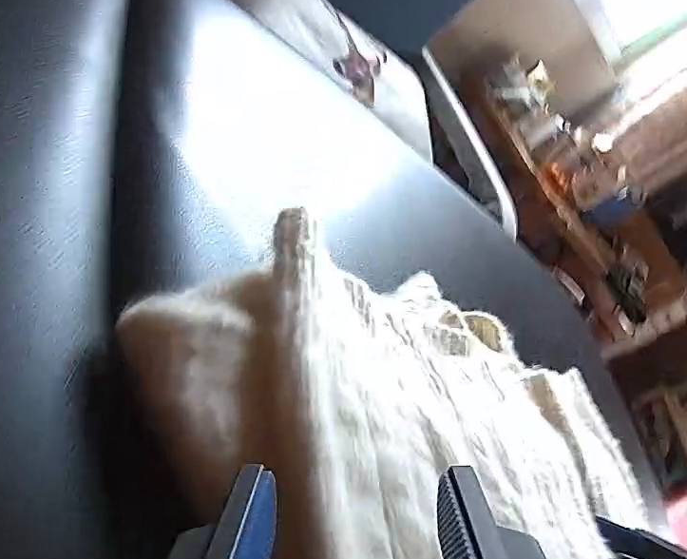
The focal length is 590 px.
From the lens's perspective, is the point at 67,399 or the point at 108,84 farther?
the point at 108,84

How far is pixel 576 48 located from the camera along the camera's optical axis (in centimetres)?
164.0

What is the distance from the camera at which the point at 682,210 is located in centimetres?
241.2

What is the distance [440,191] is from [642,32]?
5.466ft

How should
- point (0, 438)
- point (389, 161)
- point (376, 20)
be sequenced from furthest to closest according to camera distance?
point (376, 20) → point (389, 161) → point (0, 438)

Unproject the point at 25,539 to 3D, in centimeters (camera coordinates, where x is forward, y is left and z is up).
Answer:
(11.9, 7.9, -6.3)

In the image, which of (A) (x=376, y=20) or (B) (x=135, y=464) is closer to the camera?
(B) (x=135, y=464)

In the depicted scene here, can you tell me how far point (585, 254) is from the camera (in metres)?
1.502

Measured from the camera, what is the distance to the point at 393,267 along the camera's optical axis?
373 millimetres

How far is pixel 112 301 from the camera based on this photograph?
0.607ft

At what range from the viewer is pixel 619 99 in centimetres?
176.6

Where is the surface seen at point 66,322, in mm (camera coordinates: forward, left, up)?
(165, 84, -12)

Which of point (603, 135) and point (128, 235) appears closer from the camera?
point (128, 235)

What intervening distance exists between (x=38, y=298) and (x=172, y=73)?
0.170m

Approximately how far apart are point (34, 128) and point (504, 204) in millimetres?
846

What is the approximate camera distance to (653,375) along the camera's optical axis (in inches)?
111.35

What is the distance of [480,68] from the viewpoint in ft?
5.191

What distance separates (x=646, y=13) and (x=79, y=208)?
6.632ft

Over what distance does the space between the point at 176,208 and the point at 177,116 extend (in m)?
0.063

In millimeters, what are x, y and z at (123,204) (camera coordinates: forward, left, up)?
(212, 84, 29)

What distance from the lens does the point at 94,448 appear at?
151mm

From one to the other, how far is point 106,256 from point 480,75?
5.070 ft

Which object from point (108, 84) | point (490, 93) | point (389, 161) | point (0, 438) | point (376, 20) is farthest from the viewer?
point (490, 93)
